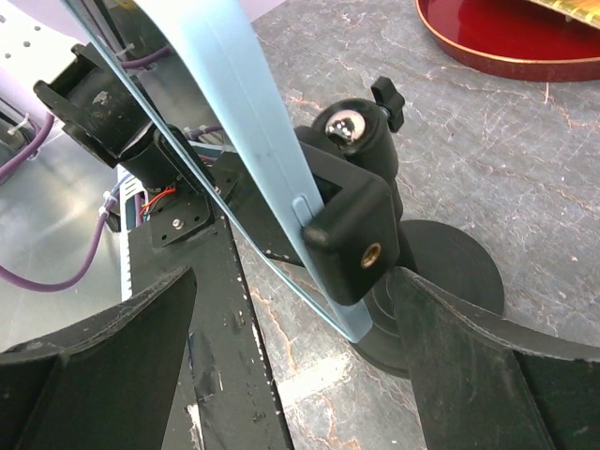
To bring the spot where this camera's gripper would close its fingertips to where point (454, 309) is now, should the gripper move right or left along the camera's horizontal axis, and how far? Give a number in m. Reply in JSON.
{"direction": "right", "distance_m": 0.044}

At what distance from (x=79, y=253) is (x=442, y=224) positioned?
40.1cm

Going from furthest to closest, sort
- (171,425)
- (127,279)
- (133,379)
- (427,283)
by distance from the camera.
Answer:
(127,279) > (171,425) > (427,283) > (133,379)

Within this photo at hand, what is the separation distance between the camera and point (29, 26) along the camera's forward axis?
1.014 feet

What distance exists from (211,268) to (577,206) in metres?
0.29

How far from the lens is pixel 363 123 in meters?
0.12

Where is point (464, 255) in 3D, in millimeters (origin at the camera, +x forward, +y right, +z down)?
(250, 114, 20)

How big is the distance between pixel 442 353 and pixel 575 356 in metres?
0.04

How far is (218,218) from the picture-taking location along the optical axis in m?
0.37

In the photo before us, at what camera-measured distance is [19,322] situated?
40.8 centimetres

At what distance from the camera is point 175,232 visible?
0.37 metres

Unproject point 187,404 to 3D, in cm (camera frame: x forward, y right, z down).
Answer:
(28.0, -8.5, 13.8)

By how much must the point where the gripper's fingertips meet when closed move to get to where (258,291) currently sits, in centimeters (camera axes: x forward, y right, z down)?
(16.3, -3.2, 3.5)

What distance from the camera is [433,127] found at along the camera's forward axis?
327 mm

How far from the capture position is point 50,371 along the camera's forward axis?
6.2 cm

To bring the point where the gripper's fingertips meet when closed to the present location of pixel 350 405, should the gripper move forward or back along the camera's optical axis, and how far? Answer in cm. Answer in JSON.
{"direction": "forward", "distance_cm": 9.2}

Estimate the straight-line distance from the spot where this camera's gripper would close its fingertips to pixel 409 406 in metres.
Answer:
0.14

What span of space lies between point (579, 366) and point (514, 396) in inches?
0.76

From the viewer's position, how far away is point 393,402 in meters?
0.23

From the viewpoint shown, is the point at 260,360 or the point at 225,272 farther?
the point at 225,272

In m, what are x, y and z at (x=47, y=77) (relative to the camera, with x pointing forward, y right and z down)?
(0.303, -0.210, -0.124)

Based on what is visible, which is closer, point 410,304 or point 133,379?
point 133,379

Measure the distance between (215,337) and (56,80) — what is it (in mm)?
253

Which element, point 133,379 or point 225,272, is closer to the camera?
point 133,379

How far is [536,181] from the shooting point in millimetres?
267

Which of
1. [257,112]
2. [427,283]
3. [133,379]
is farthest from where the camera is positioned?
[427,283]

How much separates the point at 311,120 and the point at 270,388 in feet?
0.87
